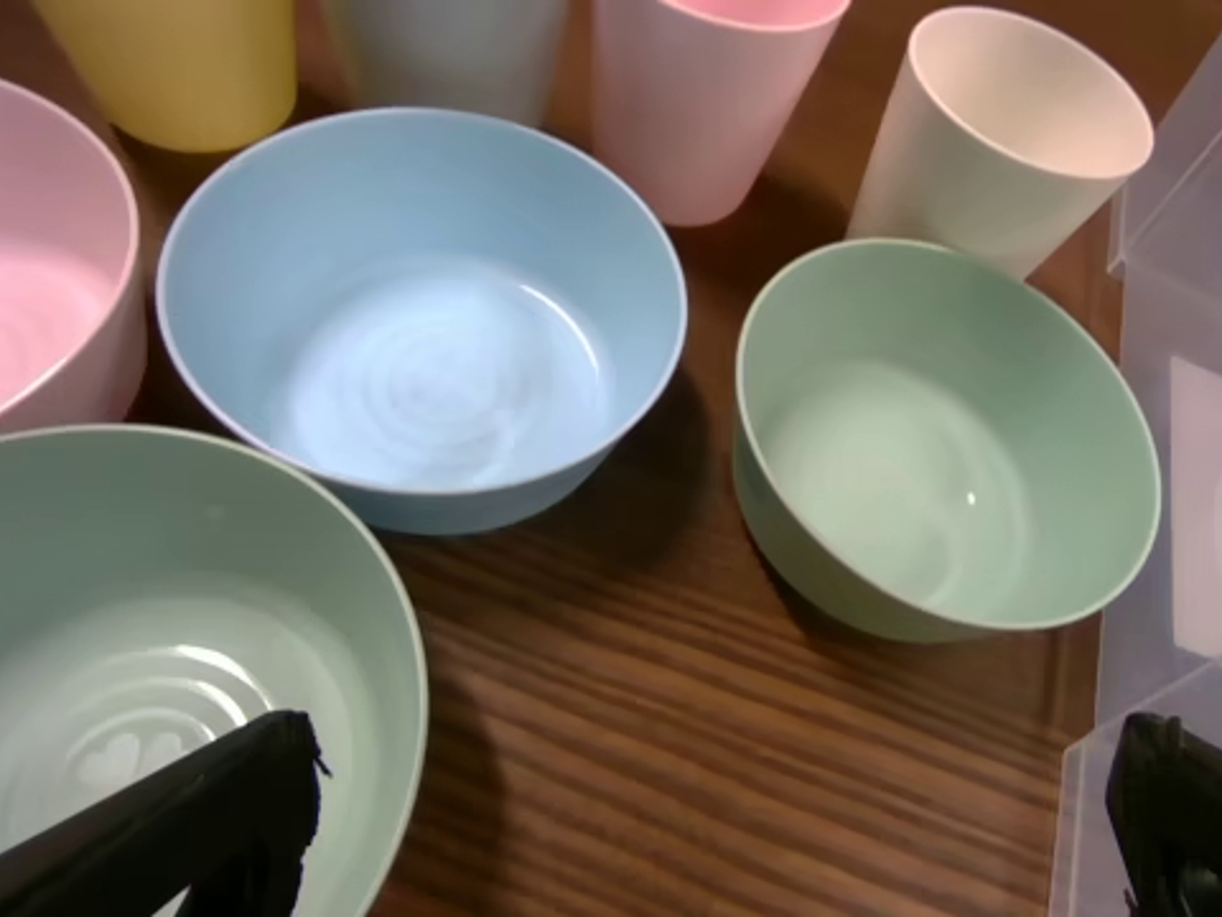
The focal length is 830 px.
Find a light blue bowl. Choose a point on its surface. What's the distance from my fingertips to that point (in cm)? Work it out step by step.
Where the fingertips would meet: pixel (712, 753), depth ≈ 9.5 cm
Light blue bowl: pixel (421, 278), depth ≈ 25.1 cm
Forward = object depth − fingertip depth = 25.1 − 9.5 = 15.6 cm
Right of the fingertips ≈ -9.0 cm
Down from the fingertips ≈ -8.9 cm
Total distance = √(forward² + right² + down²) = √(15.6² + (-9.0)² + (-8.9)²) = 20.1 cm
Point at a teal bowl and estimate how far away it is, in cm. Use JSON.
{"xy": [948, 467], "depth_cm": 26.2}
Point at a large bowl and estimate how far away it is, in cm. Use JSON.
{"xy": [24, 322], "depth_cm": 21.3}
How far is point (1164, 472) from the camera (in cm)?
22.8
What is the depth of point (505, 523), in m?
0.21
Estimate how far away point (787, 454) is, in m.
0.25
